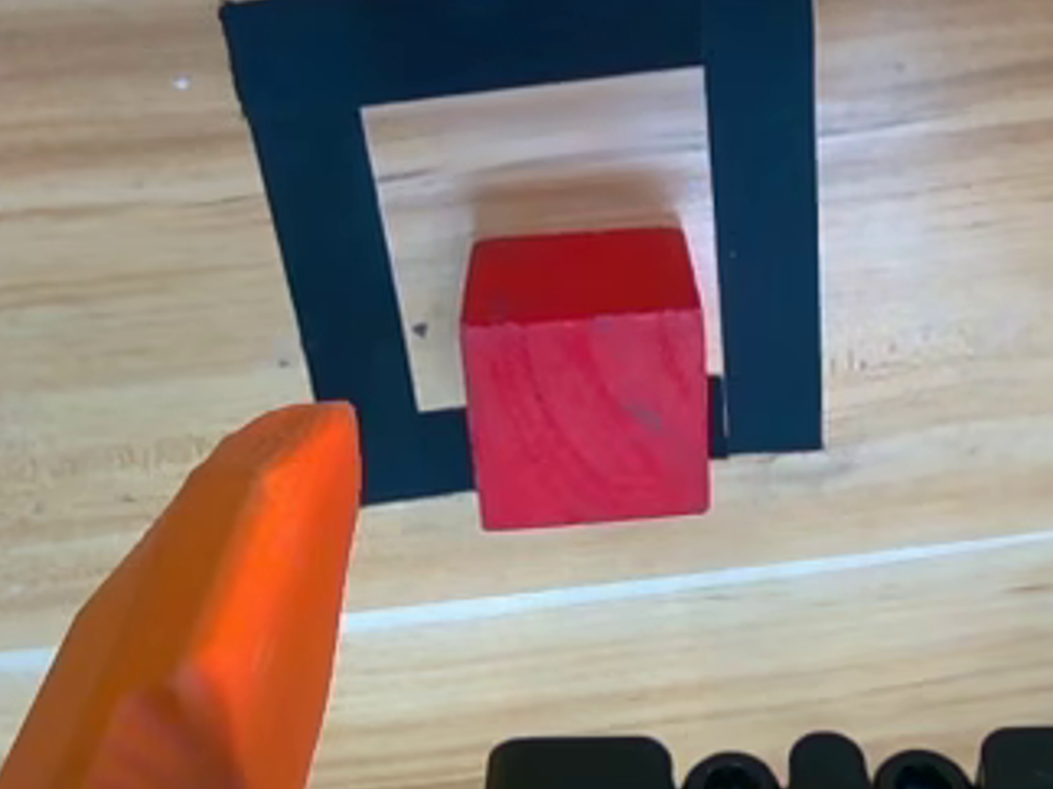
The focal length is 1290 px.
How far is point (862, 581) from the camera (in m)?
0.28
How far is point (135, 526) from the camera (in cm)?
26.3
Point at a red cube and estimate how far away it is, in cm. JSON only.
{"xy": [585, 324], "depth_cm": 20.7}
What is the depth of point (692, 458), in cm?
22.0
